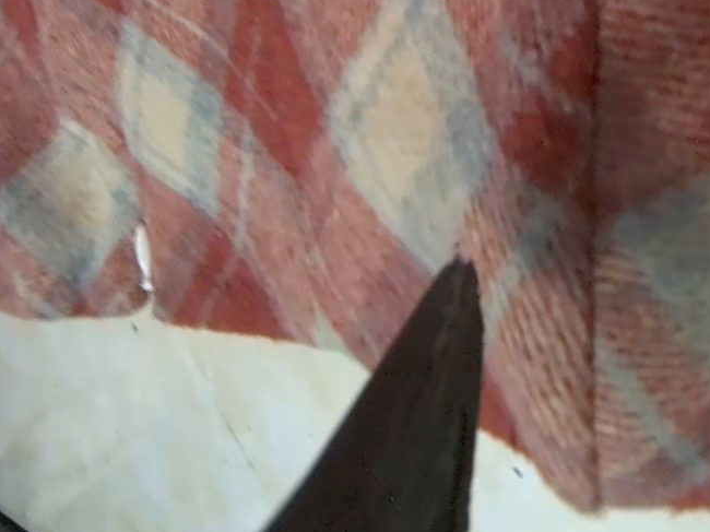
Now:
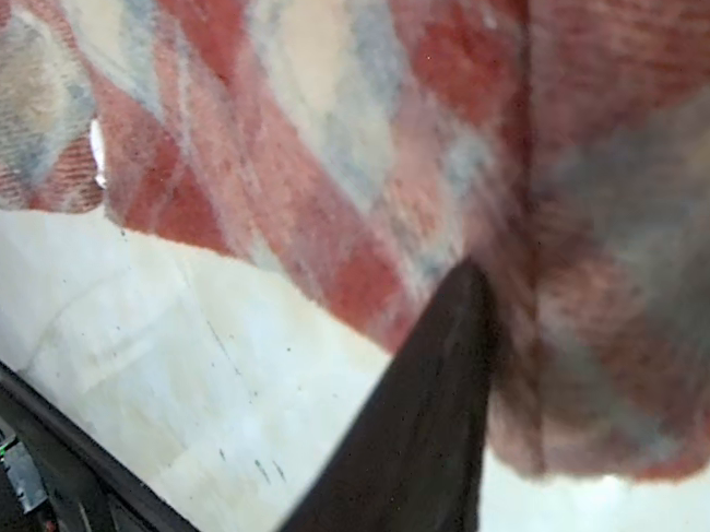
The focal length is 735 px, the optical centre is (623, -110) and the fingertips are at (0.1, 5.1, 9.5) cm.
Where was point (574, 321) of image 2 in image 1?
[626, 358]
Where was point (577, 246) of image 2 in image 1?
[631, 292]
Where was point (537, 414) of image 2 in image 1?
[594, 448]
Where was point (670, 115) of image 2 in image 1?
[705, 179]
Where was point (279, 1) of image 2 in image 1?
[361, 101]
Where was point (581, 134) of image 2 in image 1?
[636, 198]
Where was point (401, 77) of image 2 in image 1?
[491, 157]
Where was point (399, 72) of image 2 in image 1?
[489, 153]
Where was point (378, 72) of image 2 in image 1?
[470, 155]
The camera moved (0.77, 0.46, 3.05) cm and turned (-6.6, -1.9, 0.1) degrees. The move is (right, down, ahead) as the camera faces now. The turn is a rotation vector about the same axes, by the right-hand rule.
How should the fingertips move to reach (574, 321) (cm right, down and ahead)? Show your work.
In image 1: (626, 358)
Lens distortion: small, but non-square pixels can throw off triangulation
Estimated depth: about 8.9 cm
Right of the camera: about -0.6 cm
Down from the camera: about 4.9 cm
Offset = (right, down, depth) - fingertips = (-0.6, 4.9, 8.9) - (0.1, 5.1, 9.5) = (-0.7, -0.2, -0.6) cm
Between the fingers? yes
